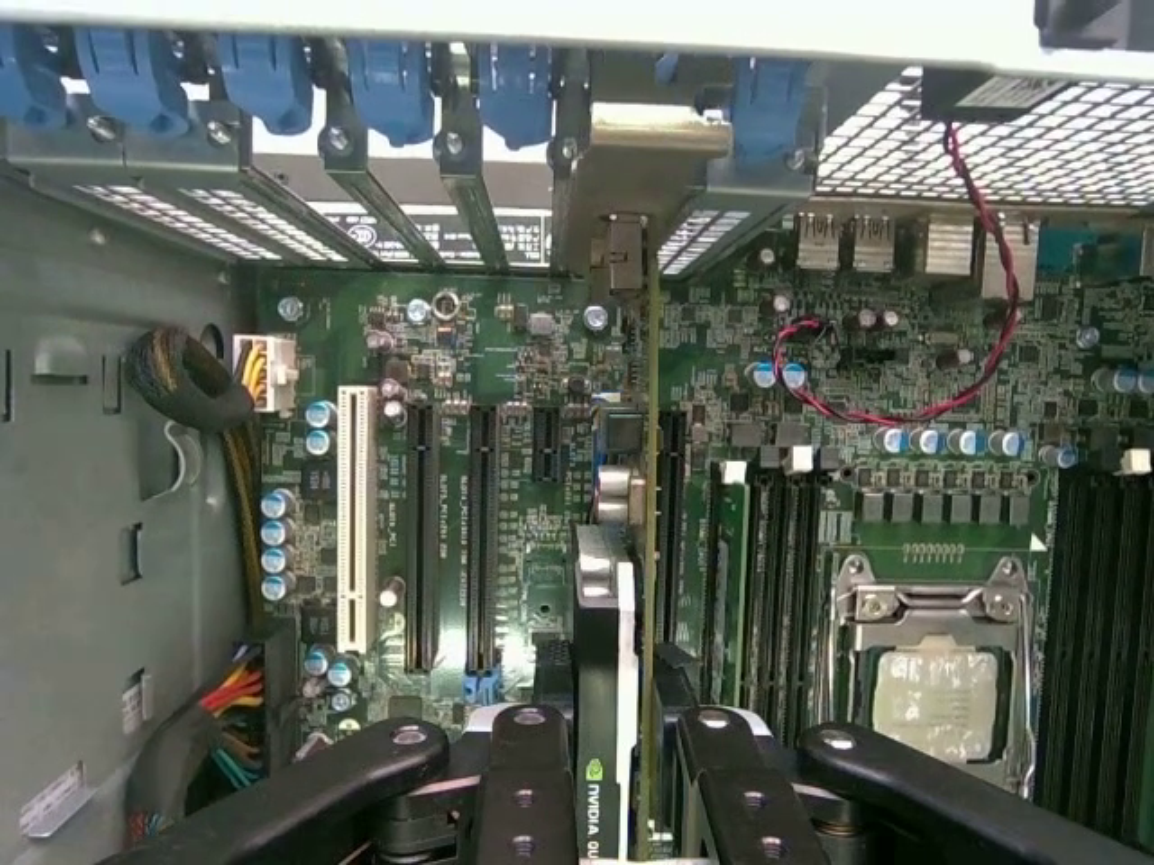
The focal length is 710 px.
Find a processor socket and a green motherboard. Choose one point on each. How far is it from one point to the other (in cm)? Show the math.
Processor socket: pixel (934, 685), depth ≈ 24.3 cm
Green motherboard: pixel (522, 359), depth ≈ 23.7 cm
Difference across the image ≈ 18.1 cm
Depth difference = 24.3 − 23.7 = 0.6 cm
Distance = √(difference across the image² + depth difference²) = √(18.1² + 0.6²) = 18.1 cm
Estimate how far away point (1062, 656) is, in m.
0.249
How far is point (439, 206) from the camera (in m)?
0.157
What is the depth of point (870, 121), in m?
0.143
